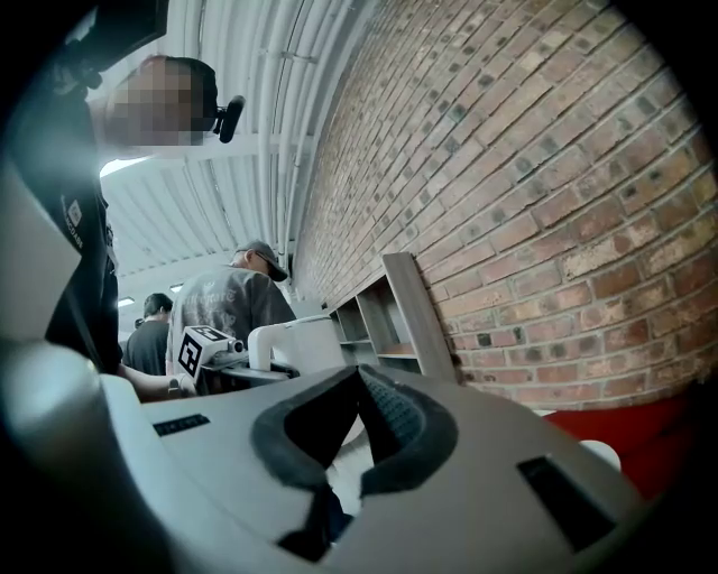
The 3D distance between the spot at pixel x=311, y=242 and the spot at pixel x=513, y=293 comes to 1744 millimeters.
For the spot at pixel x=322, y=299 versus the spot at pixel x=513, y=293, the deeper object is the spot at pixel x=322, y=299.
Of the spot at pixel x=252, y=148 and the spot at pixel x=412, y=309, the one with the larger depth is the spot at pixel x=252, y=148.
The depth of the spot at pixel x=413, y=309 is 503 millimeters.
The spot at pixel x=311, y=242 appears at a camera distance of 1754 millimeters.
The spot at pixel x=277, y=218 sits 1795 millimeters from the camera.
